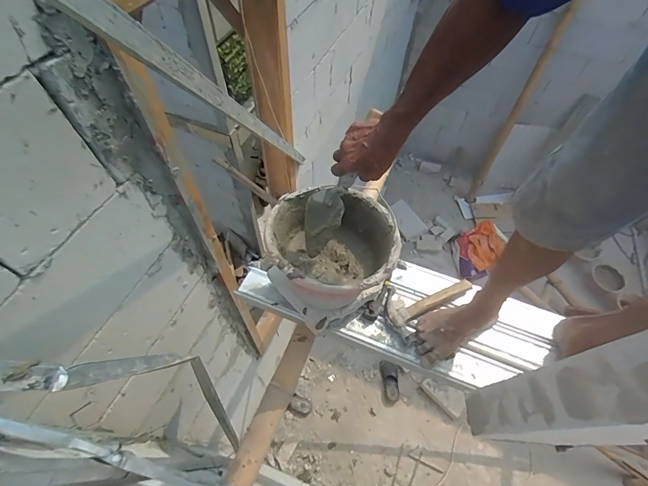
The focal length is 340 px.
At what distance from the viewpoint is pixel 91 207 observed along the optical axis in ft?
1.715

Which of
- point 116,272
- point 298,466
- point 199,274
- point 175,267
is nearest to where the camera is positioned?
point 116,272

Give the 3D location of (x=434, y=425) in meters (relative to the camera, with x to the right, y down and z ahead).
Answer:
(0.740, 1.219, 2.275)

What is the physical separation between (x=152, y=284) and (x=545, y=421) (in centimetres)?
73.3

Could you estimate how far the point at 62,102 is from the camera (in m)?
0.429

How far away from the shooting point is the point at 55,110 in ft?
1.392

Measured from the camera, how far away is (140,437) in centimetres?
93.8

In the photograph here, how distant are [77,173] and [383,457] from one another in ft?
7.759

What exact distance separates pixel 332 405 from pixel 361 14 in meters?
2.238

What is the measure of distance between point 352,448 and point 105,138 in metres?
2.313

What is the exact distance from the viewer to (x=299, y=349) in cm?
78.9

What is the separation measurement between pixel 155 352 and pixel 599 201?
93.1cm

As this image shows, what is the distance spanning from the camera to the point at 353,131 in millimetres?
538

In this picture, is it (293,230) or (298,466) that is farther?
(298,466)

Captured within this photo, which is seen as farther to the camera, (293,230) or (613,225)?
(293,230)

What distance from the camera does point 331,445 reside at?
2191mm

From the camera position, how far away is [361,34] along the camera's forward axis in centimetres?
150.3

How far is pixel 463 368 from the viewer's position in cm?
76.0

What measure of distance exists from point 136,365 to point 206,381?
30.8 centimetres

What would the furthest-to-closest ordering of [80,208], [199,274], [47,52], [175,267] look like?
[199,274] > [175,267] > [80,208] > [47,52]

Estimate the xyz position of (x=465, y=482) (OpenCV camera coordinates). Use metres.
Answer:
(0.877, 1.486, 2.107)

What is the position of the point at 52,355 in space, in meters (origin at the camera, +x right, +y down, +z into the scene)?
(-0.441, 0.183, 0.554)
